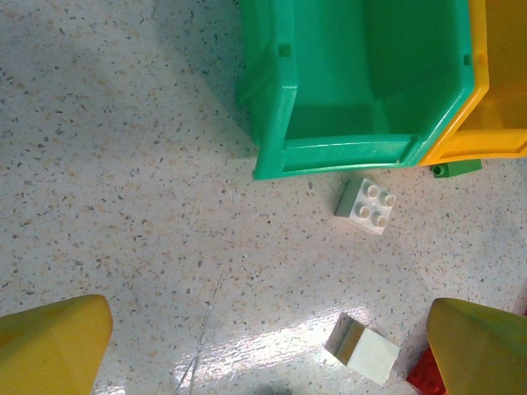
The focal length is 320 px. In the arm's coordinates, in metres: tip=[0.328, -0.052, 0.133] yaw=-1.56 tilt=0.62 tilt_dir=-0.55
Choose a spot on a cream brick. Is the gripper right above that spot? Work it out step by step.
Cream brick: at (366, 206)
Where the gripper would land: (201, 256)
Offset right in the image ≈ 0.112 m
Offset up in the image ≈ 0.034 m
Image right, in the arm's axes = (cos(yaw), sin(yaw)) = (cos(-1.56), sin(-1.56)) = (0.011, -1.000)
Image up, in the arm's axes = (-sin(yaw), cos(yaw)) = (1.000, 0.011)
Move = offset right · image right + offset up · image up = 0.112 · (0.011, -1.000) + 0.034 · (1.000, 0.011) = (0.035, -0.112) m
Goal = tip + move = (0.328, -0.052) + (0.035, -0.112) = (0.363, -0.164) m
Length of the move = √(0.035² + (-0.112)²) = 0.117 m
Lined up (within 0.02 m)? 0.117 ≥ 0.02, so no
